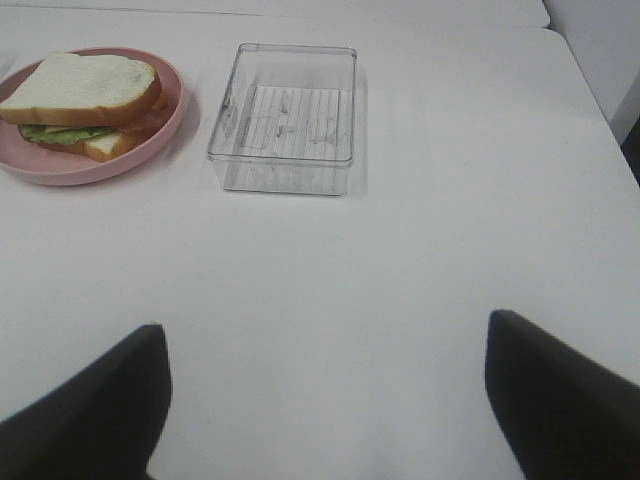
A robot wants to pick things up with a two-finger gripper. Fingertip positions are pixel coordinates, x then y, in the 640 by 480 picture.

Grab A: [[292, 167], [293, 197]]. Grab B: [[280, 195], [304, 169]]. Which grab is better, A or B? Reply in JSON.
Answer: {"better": "A", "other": "off_balance"}

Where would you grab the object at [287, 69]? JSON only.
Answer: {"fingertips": [[211, 114], [249, 117]]}

